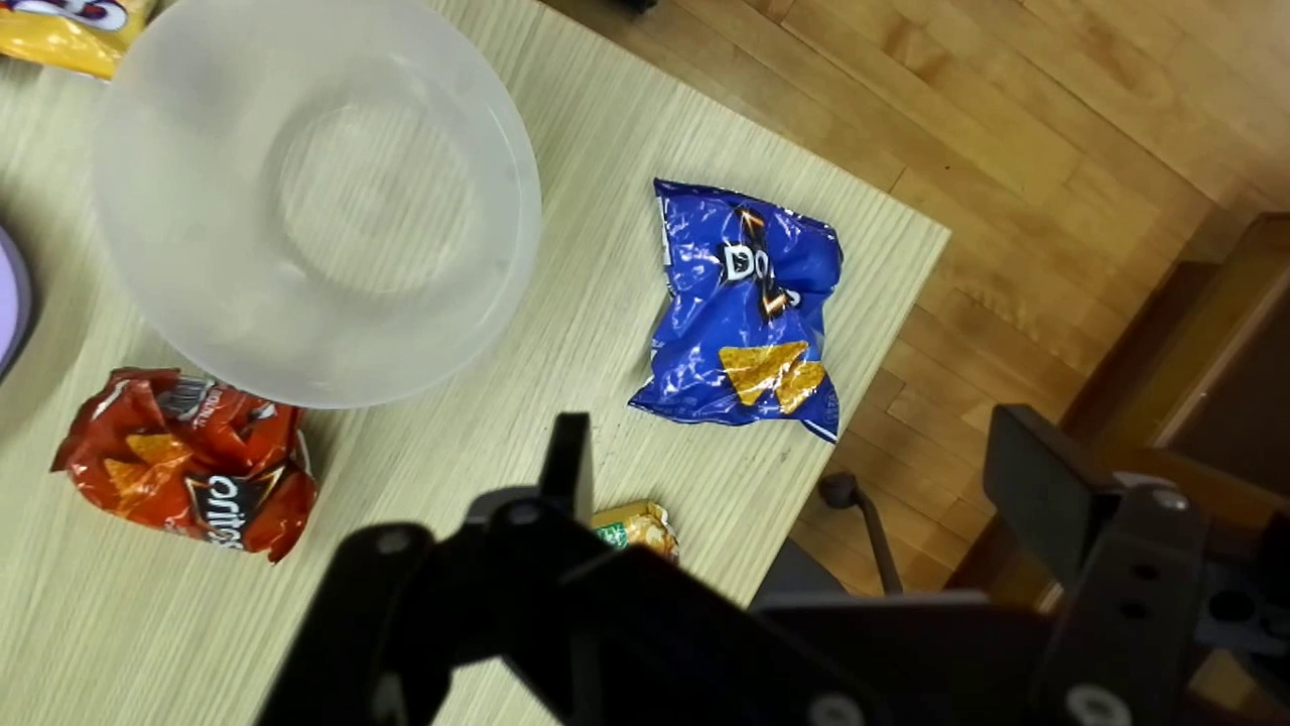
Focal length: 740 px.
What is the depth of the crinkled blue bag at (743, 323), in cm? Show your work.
Actual size: about 13.6 cm
Edges: (732, 424), (758, 200)
Size in pixels = sqrt((758 - 732)^2 + (424 - 200)^2) = 226 px
Distance from the camera = focal length * actual size / size in pixels = 740 * 13.6 / 226 = 44.5 cm
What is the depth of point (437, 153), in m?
0.42
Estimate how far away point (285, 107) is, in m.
0.41
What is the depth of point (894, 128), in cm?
121.5
